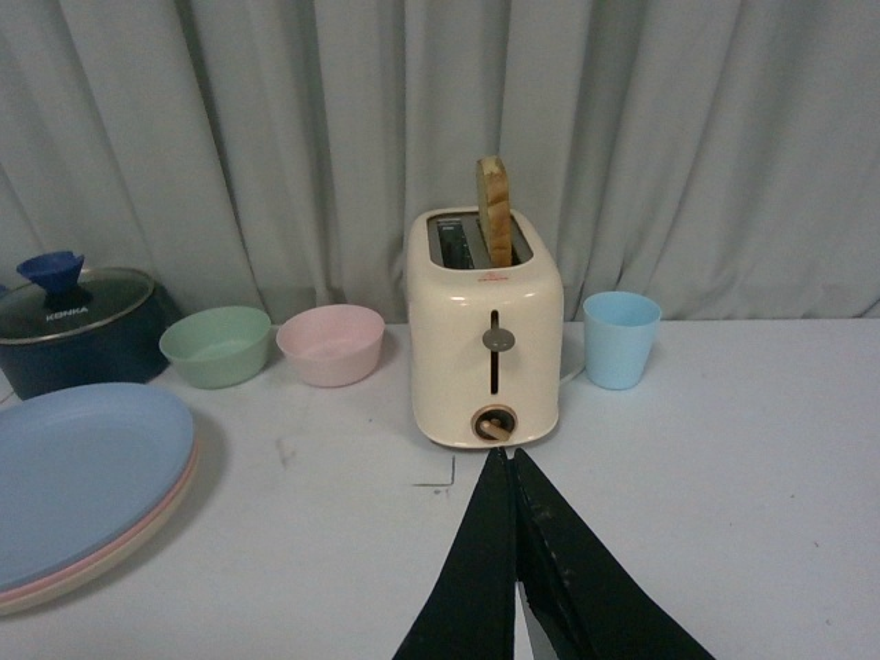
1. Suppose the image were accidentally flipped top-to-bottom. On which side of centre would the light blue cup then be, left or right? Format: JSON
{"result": "right"}
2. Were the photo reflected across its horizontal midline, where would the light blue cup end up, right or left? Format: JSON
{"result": "right"}
